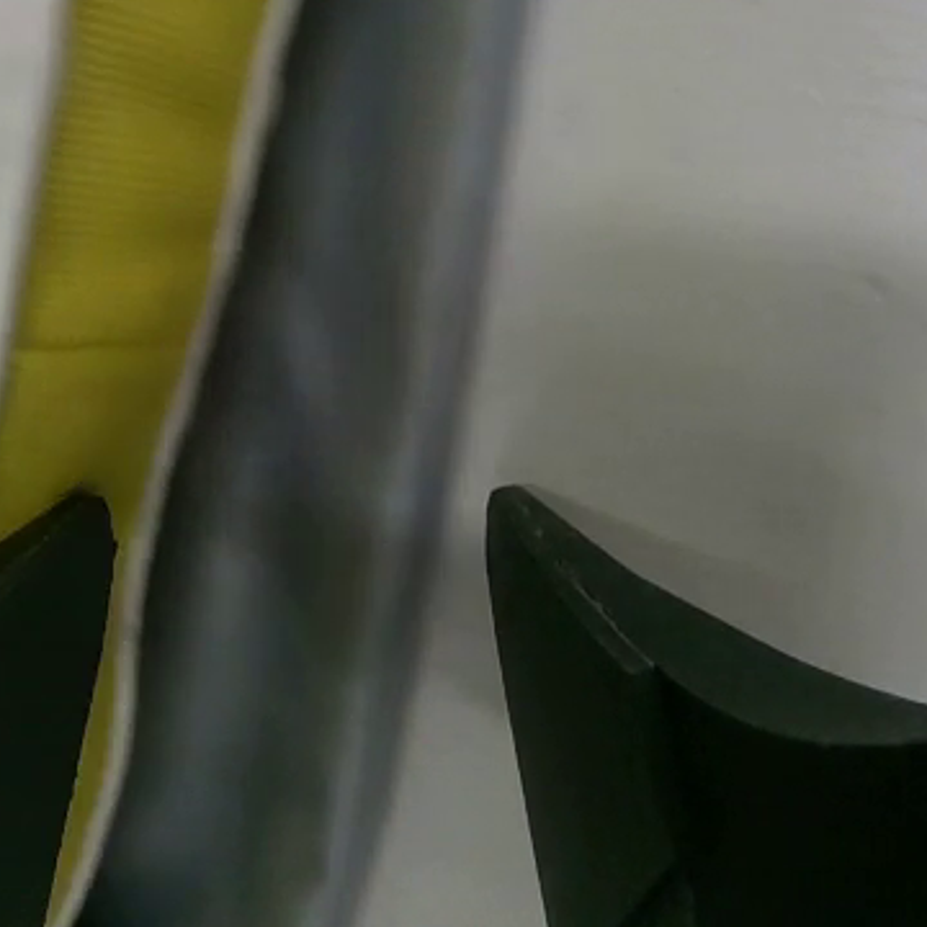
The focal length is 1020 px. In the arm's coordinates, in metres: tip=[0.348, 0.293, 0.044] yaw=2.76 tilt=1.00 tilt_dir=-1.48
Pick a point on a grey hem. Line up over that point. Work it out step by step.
Grey hem: pixel (330, 477)
Spot straight below the gripper: (362, 499)
Error right in the picture ≈ -0.006 m
Error up in the picture ≈ 0.003 m
Picture right, in the arm's axes = (cos(yaw), sin(yaw)) = (cos(2.76), sin(2.76)) = (-0.928, 0.372)
Picture up, in the arm's axes = (-sin(yaw), cos(yaw)) = (-0.372, -0.928)
Move = error right × picture right + error up × picture up = -0.006 × (-0.928, 0.372) + 0.003 × (-0.372, -0.928) = (0.004, -0.005) m
Target = tip + move = (0.348, 0.293) + (0.004, -0.005) = (0.352, 0.288) m
Distance to move = √(0.004² + (-0.005)²) = 0.006 m
Lined up before the move (within 0.02 m)? 0.006 < 0.02, so yes
